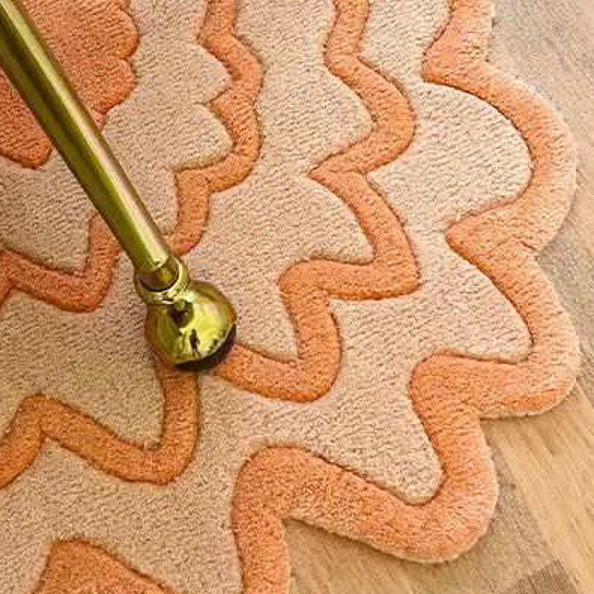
The polished brass sphere at (188, 324) width (millimetres)? No need to be exact.
=> 52
Give me the range from the camera to the polished brass sphere at (188, 324). Answer in millimetres. No need to be exact.
=> 1115
